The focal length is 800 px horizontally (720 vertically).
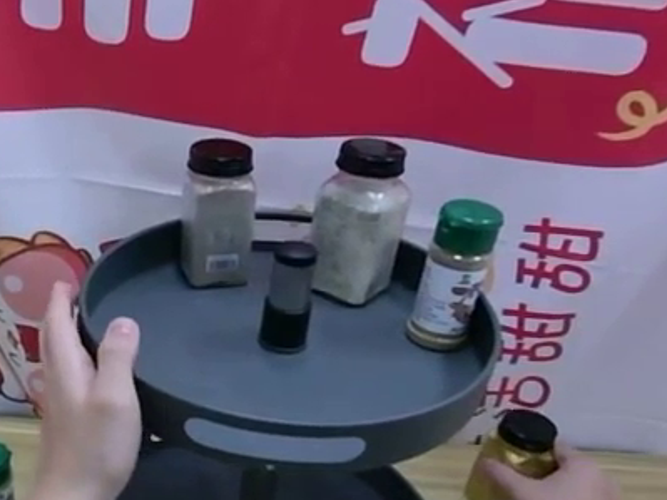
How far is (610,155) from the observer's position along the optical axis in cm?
68.6

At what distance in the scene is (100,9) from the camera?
1.895 feet

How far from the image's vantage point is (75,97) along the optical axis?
2.015ft

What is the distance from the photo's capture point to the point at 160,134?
0.647m

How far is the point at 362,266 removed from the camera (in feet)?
1.801

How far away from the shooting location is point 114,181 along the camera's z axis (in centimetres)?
66.2

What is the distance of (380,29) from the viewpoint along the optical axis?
63.0cm

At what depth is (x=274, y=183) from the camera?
67.2 centimetres

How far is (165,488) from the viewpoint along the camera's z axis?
0.649 m

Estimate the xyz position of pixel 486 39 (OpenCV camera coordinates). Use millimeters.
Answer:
(108, -171, 641)

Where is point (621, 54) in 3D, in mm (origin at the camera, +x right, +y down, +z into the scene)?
(207, -159, 661)

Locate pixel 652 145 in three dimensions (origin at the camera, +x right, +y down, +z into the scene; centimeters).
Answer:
(23.8, -8.6, 68.1)
